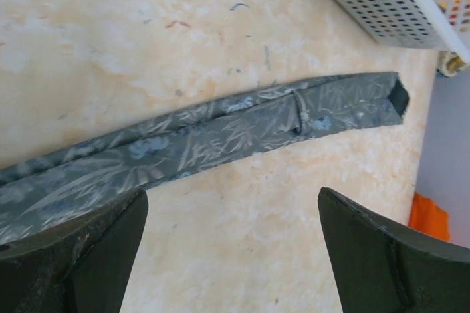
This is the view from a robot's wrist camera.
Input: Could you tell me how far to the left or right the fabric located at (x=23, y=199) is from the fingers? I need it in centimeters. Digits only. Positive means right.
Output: -12.7
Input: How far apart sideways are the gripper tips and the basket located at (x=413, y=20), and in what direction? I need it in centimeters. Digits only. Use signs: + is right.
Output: +18.7
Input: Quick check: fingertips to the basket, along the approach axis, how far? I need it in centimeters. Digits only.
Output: 22.2
